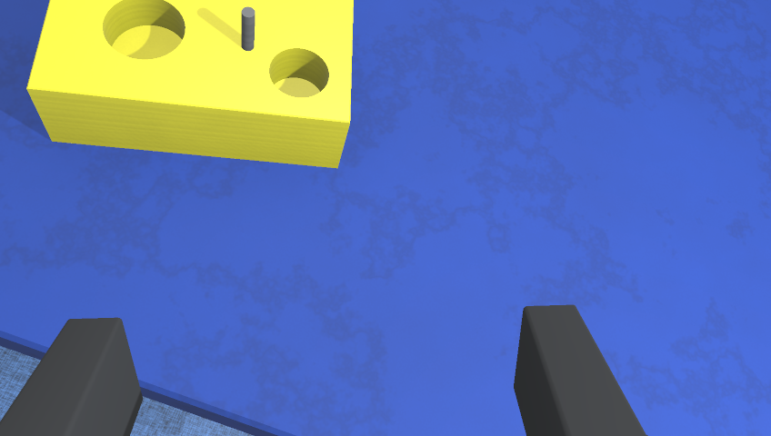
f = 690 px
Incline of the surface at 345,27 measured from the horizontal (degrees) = 0
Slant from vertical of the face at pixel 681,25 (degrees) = 90
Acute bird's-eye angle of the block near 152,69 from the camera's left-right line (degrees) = 0
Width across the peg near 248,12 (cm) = 0.5
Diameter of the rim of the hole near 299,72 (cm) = 2.5
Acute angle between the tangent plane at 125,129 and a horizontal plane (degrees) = 90
